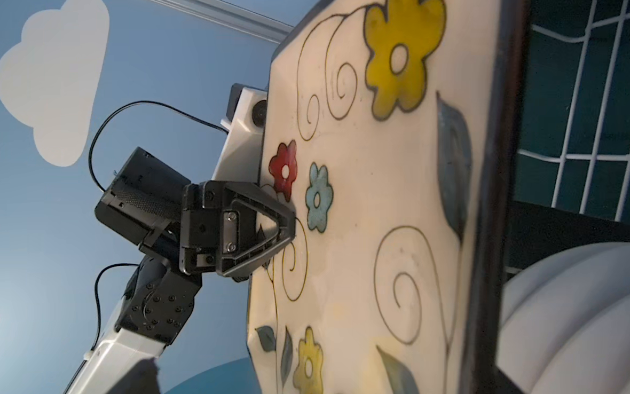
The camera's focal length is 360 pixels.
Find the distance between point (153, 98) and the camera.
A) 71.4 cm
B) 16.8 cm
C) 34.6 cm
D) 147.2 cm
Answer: A
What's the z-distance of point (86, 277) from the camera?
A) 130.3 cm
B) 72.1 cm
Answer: B
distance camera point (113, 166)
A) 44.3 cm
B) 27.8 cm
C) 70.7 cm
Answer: C
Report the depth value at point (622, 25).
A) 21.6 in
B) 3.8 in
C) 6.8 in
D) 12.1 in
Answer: D
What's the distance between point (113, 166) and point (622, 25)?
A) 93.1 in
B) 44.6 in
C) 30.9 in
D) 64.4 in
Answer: C
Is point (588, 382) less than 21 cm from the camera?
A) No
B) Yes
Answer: B
